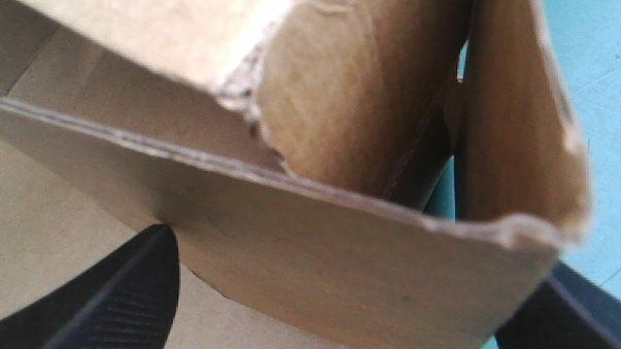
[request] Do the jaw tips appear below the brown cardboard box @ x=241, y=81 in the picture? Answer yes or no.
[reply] yes
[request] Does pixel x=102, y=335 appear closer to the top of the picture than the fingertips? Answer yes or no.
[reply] no
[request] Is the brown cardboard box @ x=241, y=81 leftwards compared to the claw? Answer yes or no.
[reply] yes
